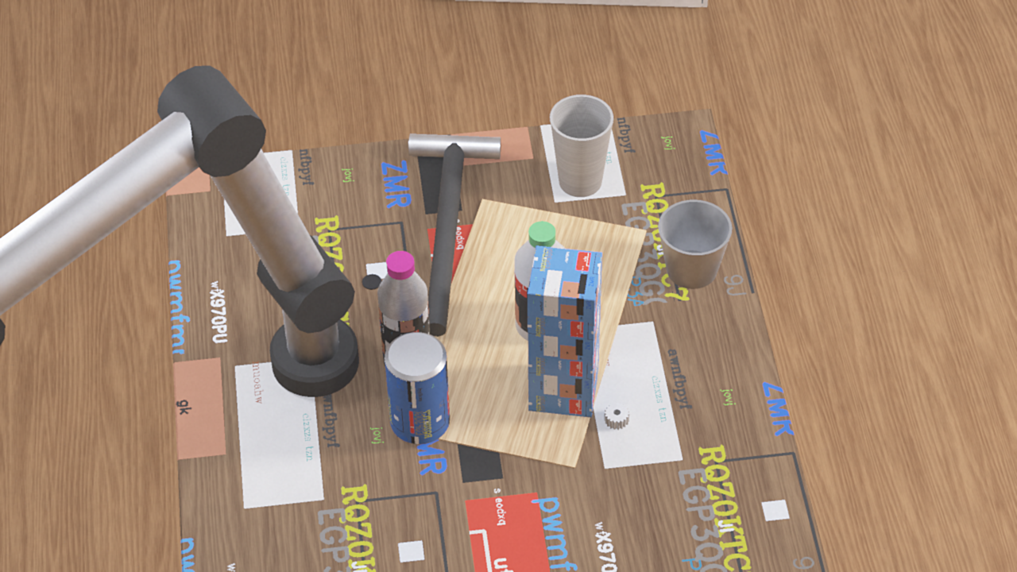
Please report the distance between the lens and the bottle at pixel (402, 300). Reply in plain English.
Answer: The camera is 249 centimeters from the bottle at pixel (402, 300).
Please report the distance between the lens and the spot at pixel (622, 342). Reply in plain English.
Answer: The camera is 262 centimeters from the spot at pixel (622, 342).
Please report the distance between the lens and the coin at pixel (371, 281). Reply in plain English.
Answer: The camera is 268 centimeters from the coin at pixel (371, 281).
Please report the distance between the lens and the hammer at pixel (448, 210). Reply in plain English.
Answer: The camera is 272 centimeters from the hammer at pixel (448, 210).
Please report the distance between the lens and the spot at pixel (735, 160). Reply in plain English.
Answer: The camera is 392 centimeters from the spot at pixel (735, 160).
Please report the distance between the lens and the cup at pixel (694, 241). Reply in plain English.
Answer: The camera is 270 centimeters from the cup at pixel (694, 241).
What's the depth of the spot at pixel (520, 334) in this frame? Reply in plain English.
Answer: 263 centimeters or so.
What depth would a depth sensor at the camera report for the spot at pixel (402, 439)? Reply in plain English.
Answer: The spot at pixel (402, 439) sits about 253 centimeters away.
